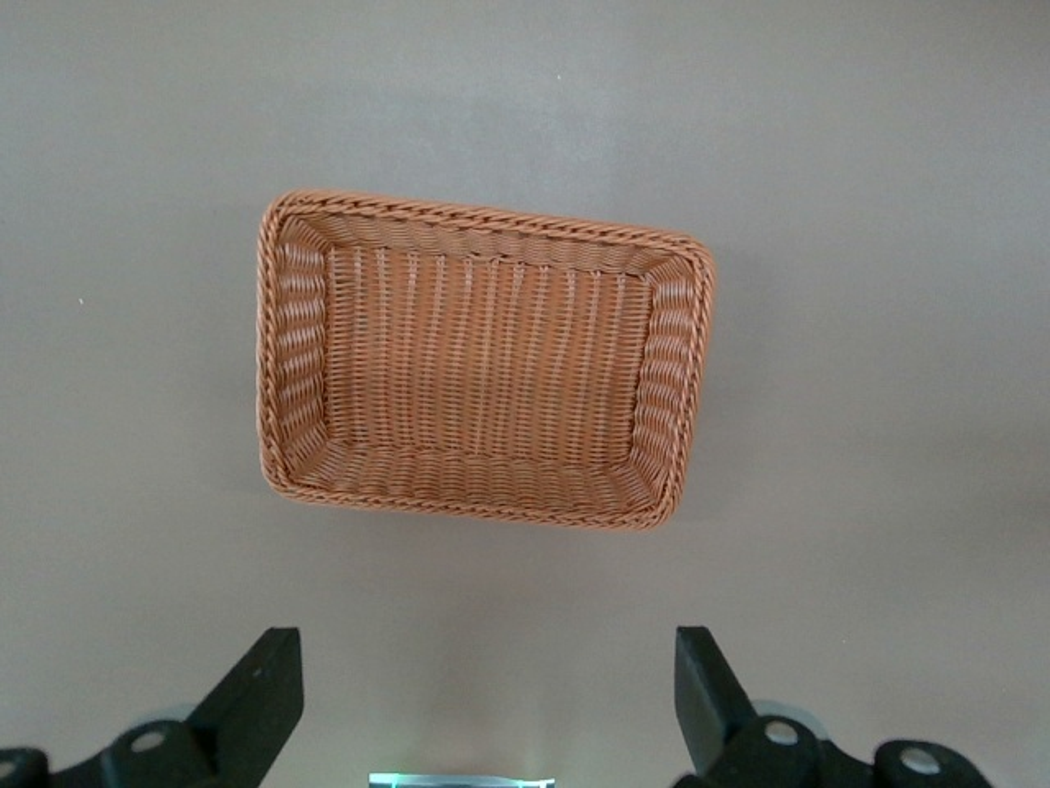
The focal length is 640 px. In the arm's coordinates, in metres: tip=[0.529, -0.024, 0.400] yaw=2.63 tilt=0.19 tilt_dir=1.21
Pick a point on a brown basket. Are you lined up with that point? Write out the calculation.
Brown basket: at (479, 361)
Where the gripper would land: (503, 349)
Error right in the picture ≈ -0.021 m
Error up in the picture ≈ -0.010 m
Picture right, in the arm's axes = (cos(yaw), sin(yaw)) = (cos(2.63), sin(2.63)) = (-0.872, 0.490)
Picture up, in the arm's axes = (-sin(yaw), cos(yaw)) = (-0.490, -0.872)
Move = error right × picture right + error up × picture up = -0.021 × (-0.872, 0.490) + (-0.010) × (-0.490, -0.872) = (0.023, -0.002) m
New position = tip + move = (0.529, -0.024) + (0.023, -0.002) = (0.552, -0.026) m
Length of the move = √(0.023² + (-0.002)²) = 0.023 m
Lined up (within 0.02 m)? 0.023 ≥ 0.02, so no
